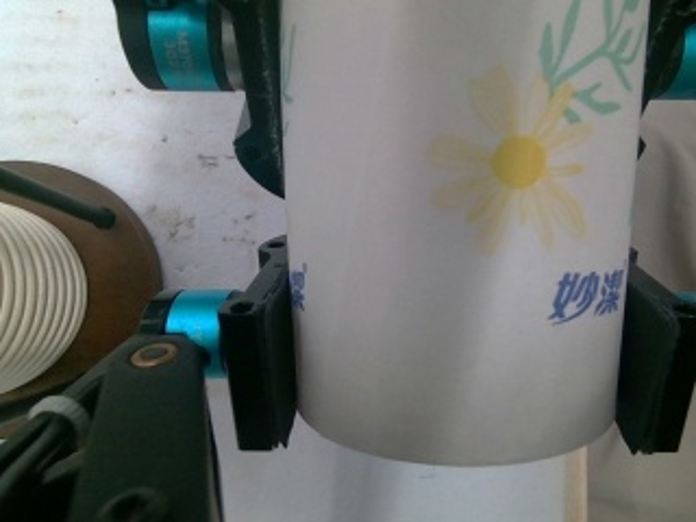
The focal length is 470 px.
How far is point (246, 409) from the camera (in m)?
0.068
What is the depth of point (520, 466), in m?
0.205
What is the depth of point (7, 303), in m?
0.140
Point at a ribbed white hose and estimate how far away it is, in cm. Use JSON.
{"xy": [5, 299], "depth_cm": 14.0}
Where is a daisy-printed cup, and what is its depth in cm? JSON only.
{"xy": [462, 251], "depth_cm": 5.4}
